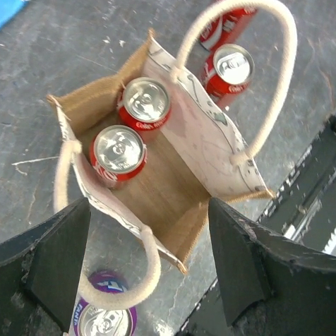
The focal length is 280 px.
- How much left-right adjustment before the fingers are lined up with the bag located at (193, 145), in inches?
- 2.4in to the right.
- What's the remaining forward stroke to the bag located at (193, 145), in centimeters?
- 18.4cm.
